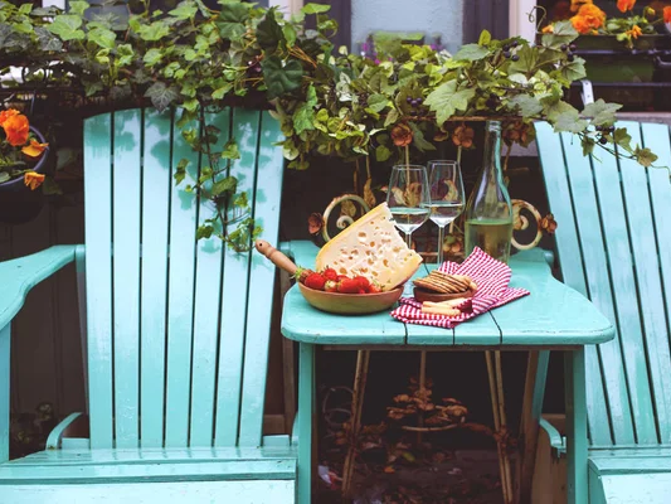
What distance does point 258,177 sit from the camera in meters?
2.40

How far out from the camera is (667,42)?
9.31 feet

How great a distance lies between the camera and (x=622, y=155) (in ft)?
7.50

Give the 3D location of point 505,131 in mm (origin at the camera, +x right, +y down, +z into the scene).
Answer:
(428, -303, 2325)

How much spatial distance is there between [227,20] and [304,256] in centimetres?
61

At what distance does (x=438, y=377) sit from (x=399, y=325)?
1263 mm

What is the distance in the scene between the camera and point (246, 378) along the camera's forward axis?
2.26 metres

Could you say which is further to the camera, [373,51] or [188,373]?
[373,51]

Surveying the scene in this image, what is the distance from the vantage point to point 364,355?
2.47 meters

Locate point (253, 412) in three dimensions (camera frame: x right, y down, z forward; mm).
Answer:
(-198, 388, 2227)

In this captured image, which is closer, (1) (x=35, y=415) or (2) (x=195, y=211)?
(2) (x=195, y=211)

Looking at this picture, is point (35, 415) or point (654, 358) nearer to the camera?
point (654, 358)

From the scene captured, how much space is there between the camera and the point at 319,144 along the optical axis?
2.28 m

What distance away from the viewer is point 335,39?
2.81 meters

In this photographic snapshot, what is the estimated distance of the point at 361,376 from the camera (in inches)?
97.9

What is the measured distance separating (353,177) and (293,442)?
91 centimetres

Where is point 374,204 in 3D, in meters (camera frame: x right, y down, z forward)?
(0.10, -0.12, 2.43)

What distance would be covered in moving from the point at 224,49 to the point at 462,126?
0.64m

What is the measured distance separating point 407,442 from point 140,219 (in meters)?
1.09

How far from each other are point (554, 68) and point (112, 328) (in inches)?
49.9

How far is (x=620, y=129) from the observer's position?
213cm
